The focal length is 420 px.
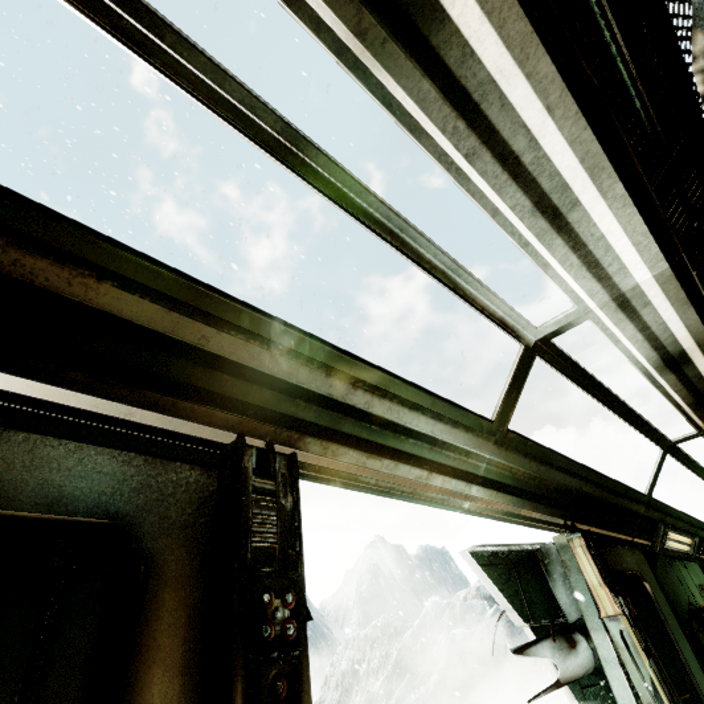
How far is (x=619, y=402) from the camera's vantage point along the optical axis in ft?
13.5

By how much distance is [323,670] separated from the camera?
41819 mm

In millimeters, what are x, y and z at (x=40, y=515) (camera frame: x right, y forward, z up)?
(-935, 1273, -485)

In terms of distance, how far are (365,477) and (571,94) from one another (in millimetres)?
2021

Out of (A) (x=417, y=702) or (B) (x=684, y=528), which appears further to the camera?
(A) (x=417, y=702)

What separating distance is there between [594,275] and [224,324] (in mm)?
2208

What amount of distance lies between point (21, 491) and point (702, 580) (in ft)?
30.0

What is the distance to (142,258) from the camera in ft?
4.83

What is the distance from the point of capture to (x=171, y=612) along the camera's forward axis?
1401mm

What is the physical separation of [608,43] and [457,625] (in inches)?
830

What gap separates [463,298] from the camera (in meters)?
2.52

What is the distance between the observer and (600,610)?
3662mm

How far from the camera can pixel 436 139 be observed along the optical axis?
5.73 feet

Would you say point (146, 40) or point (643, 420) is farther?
point (643, 420)

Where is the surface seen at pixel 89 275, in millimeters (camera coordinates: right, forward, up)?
(-882, 1391, 259)

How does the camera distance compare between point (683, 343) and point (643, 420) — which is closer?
point (683, 343)

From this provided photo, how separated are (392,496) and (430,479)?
0.28m

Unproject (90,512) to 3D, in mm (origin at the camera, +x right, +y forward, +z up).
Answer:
(-841, 1368, -512)

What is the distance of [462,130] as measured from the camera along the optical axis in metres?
1.73

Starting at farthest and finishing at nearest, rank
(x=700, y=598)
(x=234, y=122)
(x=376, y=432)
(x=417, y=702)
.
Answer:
(x=417, y=702), (x=700, y=598), (x=376, y=432), (x=234, y=122)

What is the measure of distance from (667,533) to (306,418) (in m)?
6.18

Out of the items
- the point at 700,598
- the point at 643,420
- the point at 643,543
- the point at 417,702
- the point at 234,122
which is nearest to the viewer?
the point at 234,122

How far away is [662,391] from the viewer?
403 cm
